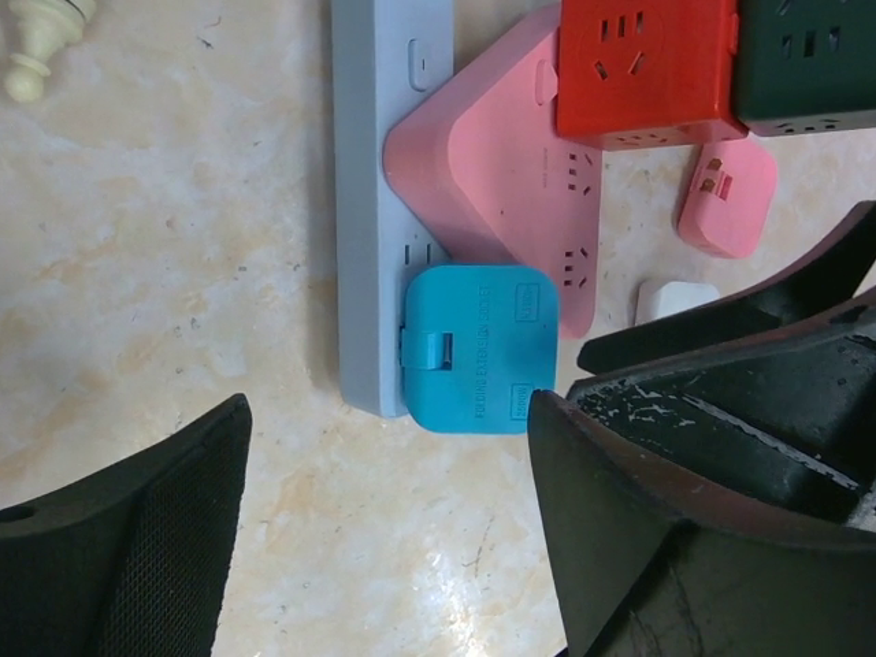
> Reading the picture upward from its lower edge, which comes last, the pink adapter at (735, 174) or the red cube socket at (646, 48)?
the red cube socket
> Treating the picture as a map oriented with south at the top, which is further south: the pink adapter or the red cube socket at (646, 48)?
the red cube socket
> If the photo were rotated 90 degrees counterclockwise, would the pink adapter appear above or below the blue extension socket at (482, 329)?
above
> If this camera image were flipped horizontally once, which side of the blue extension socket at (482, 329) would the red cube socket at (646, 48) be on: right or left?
left
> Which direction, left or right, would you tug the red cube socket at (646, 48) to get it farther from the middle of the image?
right
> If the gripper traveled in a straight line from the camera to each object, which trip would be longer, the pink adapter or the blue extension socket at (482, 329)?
the pink adapter
